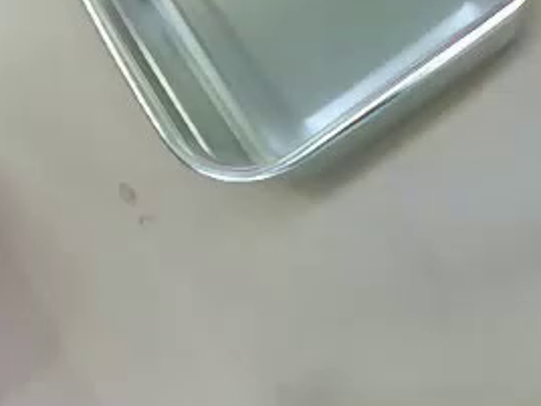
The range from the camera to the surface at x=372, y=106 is 7.9 in.
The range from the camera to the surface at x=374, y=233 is 9.5 in.
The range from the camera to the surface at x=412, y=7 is 9.5 in.
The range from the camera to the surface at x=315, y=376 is 9.5 in.
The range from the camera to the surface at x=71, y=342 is 10.8 in.
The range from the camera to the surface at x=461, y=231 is 9.1 in.
